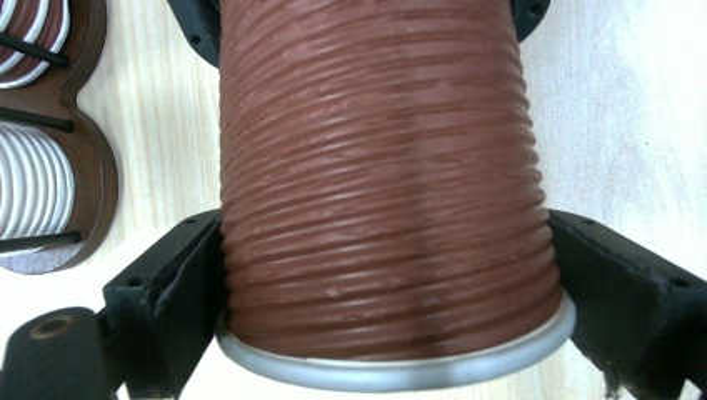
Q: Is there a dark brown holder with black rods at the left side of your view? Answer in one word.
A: Yes
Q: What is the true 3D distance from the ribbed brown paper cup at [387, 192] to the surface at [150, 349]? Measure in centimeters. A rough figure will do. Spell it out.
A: Five centimetres
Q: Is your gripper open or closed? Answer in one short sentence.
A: My gripper is closed around a brown object.
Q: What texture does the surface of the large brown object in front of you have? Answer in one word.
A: Ribbed
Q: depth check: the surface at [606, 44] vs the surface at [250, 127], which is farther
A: The surface at [606, 44]
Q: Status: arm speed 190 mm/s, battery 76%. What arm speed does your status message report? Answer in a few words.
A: 190 mm/s
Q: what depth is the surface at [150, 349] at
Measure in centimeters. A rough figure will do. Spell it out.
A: Six centimetres
